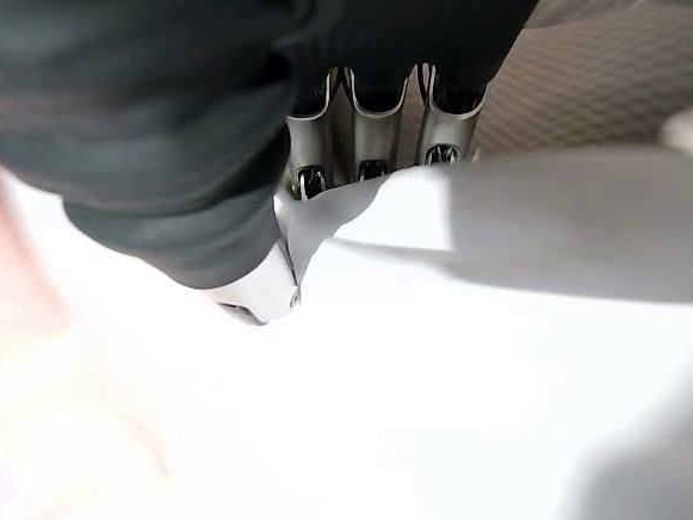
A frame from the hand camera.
How far from the camera would you say point x=228, y=214 is? Reply in plain English.
Answer:
It's 6.6 cm away.
Compute the depth of point x=672, y=495 in camera coordinates. Reply in plain English.
Answer:
That's 8.5 cm.
Can you tell how far point x=686, y=240 is from the camera? Reply in plain English.
Answer:
It's roughly 9.5 cm from the lens.
Find the real distance, not the image one, between point x=684, y=398 and point x=228, y=214. Reply in plain English.
Answer:
10.9 cm
What distance is point x=577, y=499 from the camera at? Reply in plain English.
Answer:
Roughly 9.3 cm from the viewpoint.
Estimate how far point x=577, y=499 lies from point x=123, y=226 in the physical scene. Reply in plain English.
Answer:
Estimated: 11.9 cm.
How far into the scene is point x=123, y=226, counting from the camera? Reply in plain English.
Answer:
Looks like 6.3 cm.
If I'm looking through this camera, how far away is point x=674, y=320? Reply in plain English.
Answer:
The depth is 9.3 cm.
